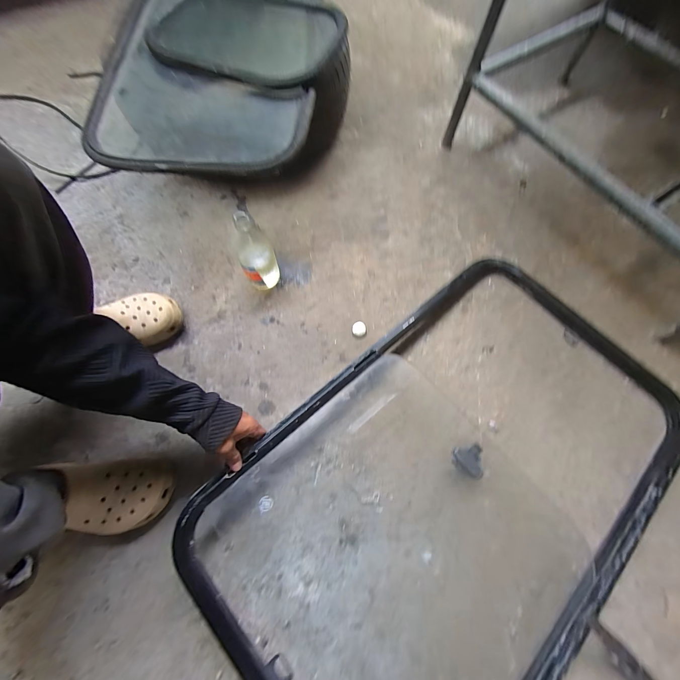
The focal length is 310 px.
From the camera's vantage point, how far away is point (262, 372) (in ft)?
1.913

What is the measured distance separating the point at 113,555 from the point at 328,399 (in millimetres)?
414

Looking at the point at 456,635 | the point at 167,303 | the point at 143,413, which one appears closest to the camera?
the point at 143,413

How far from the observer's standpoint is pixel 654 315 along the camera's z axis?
2.059 feet

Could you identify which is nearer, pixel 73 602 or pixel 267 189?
pixel 73 602

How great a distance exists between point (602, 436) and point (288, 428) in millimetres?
547

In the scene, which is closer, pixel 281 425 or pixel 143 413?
pixel 143 413

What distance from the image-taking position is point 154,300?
59.3 centimetres

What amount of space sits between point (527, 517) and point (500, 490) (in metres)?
0.054

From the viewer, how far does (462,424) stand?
1.764 feet

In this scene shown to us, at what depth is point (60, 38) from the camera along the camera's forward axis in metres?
0.968

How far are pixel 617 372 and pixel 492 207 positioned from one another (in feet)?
1.429

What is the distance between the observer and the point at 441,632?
1.466 ft

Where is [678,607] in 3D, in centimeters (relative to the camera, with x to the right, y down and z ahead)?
(50.6, 40.0, 46.0)

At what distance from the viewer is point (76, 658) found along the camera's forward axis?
1.452 ft

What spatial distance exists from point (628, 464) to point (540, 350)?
0.231 meters

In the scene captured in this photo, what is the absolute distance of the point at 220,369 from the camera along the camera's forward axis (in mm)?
593

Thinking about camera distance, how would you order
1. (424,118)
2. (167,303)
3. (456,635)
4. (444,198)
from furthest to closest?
(424,118) → (444,198) → (167,303) → (456,635)

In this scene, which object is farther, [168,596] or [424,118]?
[424,118]

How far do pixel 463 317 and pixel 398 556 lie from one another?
44.1 cm

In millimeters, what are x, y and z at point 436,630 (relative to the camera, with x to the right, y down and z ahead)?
(140, 423, 448)

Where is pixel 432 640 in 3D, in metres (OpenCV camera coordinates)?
(0.134, 0.435, 0.446)

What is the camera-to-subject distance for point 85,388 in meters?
0.353
